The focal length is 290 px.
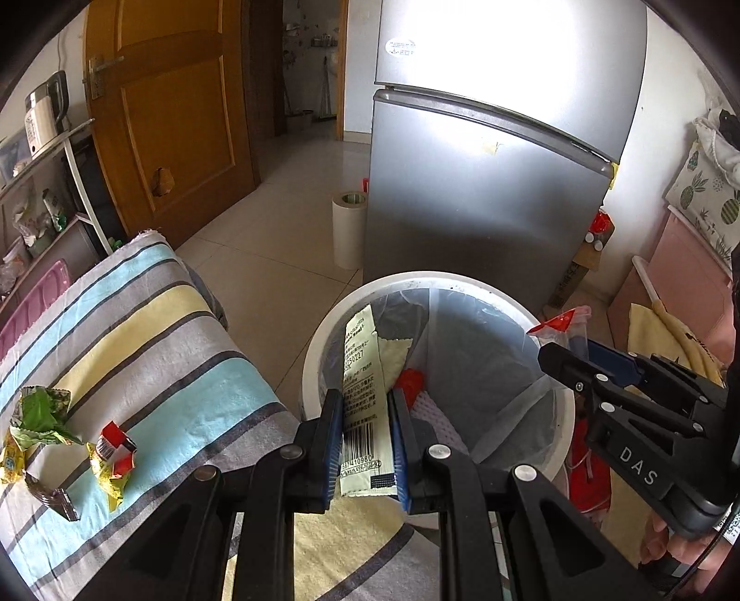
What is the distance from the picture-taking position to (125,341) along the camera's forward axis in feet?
0.558

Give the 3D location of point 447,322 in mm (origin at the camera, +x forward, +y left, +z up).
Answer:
(315, -90, 1)

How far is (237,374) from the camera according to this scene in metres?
0.166

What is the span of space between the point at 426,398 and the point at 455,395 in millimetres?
41

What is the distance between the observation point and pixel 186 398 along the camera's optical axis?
5.86 inches

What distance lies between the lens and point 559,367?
0.429 feet

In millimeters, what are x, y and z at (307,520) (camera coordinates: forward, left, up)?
(115, 30, -98)

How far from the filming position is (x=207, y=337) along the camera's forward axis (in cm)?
18.1

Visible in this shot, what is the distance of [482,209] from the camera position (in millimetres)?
494

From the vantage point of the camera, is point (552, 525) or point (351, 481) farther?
point (351, 481)

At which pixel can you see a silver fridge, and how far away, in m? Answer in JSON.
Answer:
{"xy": [486, 184], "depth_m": 0.452}

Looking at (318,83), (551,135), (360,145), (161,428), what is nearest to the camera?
(161,428)

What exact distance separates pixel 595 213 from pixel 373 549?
1.952 feet

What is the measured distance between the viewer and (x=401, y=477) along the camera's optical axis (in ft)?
0.239

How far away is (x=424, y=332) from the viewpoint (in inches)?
12.95

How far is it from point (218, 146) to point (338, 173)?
30.48 inches

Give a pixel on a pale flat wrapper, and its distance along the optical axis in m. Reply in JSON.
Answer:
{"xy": [363, 393], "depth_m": 0.110}

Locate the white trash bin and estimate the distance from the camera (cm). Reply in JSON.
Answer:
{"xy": [319, 351], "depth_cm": 22.5}

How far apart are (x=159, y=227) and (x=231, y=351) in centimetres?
114.1

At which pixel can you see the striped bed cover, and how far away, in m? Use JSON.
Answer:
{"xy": [153, 333], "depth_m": 0.177}

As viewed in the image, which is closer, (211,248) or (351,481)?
(351,481)
